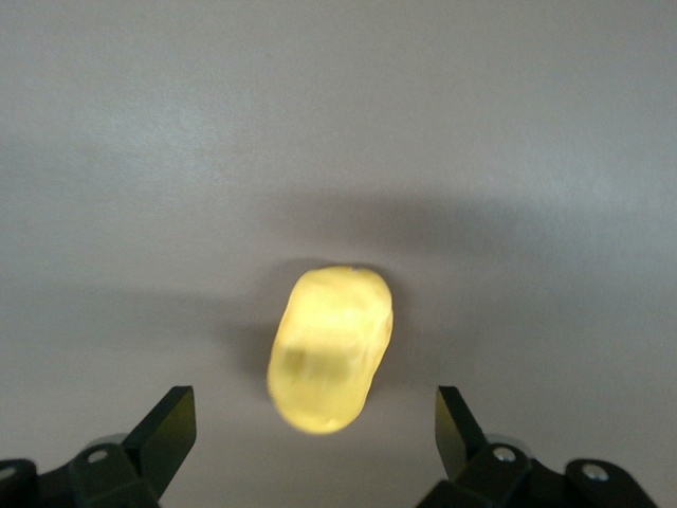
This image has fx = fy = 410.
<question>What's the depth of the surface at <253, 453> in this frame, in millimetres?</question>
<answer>The camera is 251 millimetres from the surface at <253, 453>.</answer>
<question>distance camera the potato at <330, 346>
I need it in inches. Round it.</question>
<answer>Roughly 8 inches from the viewpoint.</answer>
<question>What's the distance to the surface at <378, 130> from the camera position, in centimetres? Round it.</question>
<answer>The camera is 22 centimetres from the surface at <378, 130>.</answer>
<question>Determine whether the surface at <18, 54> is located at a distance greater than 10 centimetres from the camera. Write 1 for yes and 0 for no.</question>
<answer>1</answer>
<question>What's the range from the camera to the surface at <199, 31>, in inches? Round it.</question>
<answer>8 inches, roughly.</answer>
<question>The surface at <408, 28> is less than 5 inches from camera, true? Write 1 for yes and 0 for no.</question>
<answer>0</answer>
